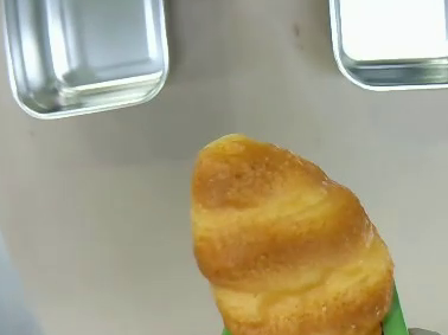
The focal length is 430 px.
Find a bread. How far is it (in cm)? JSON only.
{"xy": [293, 257], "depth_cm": 10.3}
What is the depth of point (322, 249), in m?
0.10
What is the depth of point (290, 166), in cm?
10.8
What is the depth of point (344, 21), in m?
0.31
